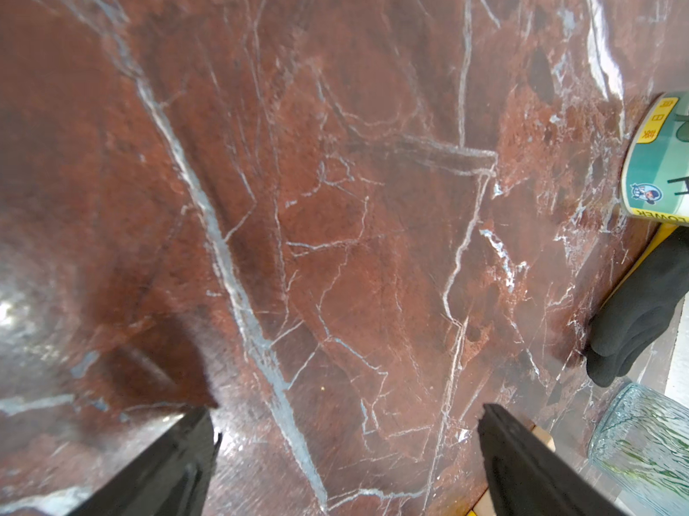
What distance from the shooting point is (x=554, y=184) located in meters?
0.164

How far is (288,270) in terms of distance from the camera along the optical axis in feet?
0.333

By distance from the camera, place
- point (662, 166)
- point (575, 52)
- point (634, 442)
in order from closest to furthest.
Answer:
point (575, 52)
point (662, 166)
point (634, 442)

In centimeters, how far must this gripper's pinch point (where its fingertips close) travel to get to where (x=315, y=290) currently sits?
4.3

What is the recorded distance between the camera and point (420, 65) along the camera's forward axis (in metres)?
0.103

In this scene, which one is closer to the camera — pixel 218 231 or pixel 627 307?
pixel 218 231

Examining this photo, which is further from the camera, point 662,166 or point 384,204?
point 662,166

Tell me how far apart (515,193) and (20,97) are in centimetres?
18.1

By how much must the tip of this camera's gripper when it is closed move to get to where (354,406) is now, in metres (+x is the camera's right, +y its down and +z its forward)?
(0.004, 0.016, 0.042)

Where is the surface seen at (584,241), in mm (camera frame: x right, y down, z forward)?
(170, -11, 203)

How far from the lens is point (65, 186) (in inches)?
2.69

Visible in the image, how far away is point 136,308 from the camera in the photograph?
8.3cm

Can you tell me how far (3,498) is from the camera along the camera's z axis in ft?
0.264

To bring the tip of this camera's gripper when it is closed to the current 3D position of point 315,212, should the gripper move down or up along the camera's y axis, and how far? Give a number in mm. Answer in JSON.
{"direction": "up", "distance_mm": 65}

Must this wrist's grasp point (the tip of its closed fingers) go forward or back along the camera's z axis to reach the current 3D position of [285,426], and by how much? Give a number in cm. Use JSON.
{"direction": "forward", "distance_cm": 2.6}

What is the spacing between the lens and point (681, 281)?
0.792 ft

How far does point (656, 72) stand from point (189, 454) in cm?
31.0

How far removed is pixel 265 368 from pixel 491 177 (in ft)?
0.421

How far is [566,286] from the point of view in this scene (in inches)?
8.24

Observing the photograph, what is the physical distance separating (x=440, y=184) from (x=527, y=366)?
0.558 feet

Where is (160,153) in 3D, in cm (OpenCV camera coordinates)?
(-4.7, -2.5, 7.5)

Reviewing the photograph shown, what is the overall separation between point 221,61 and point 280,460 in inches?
5.49

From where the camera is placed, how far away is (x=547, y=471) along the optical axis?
65 millimetres

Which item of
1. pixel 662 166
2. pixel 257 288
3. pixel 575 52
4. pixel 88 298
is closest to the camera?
pixel 88 298

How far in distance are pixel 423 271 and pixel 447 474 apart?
158 millimetres

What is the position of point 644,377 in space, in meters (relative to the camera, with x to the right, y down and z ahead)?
(0.436, 0.162, 0.416)

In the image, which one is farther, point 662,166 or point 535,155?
point 662,166
